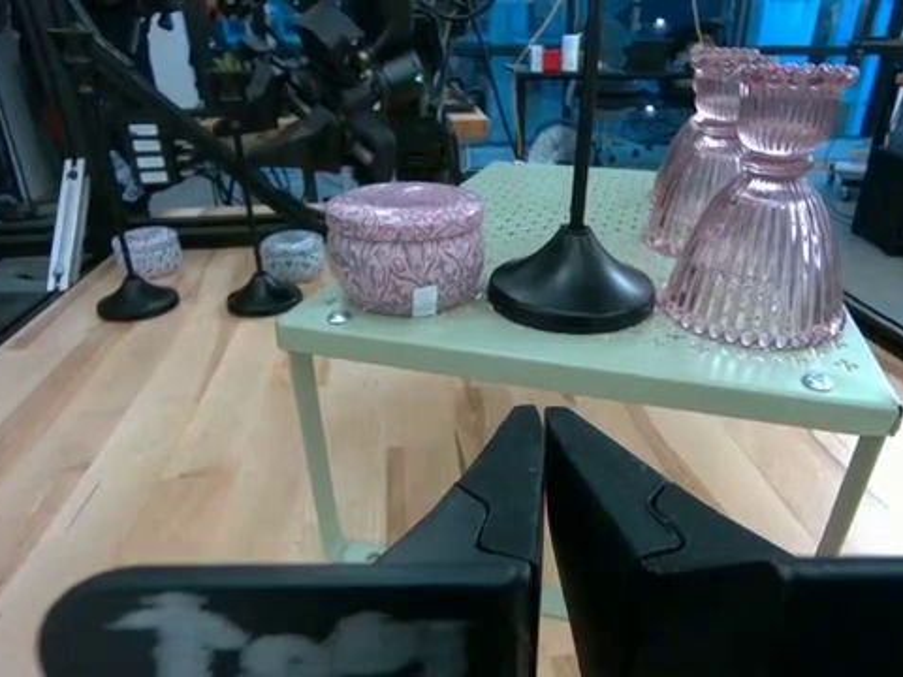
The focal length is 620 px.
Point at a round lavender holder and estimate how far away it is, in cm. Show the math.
Location: (405, 226)
Opposite edges: (328, 249), (482, 249)
Size in the image = 482 − 328 = 154 px
True size ≈ 5.8 cm
Distance from the camera = focal length × true size / size in the image = 620 × 5.8 / 154 = 23.4 cm
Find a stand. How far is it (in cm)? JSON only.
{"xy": [563, 290], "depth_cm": 22.9}
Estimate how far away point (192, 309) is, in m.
0.567
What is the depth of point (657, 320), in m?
0.235
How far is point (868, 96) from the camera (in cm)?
394.7
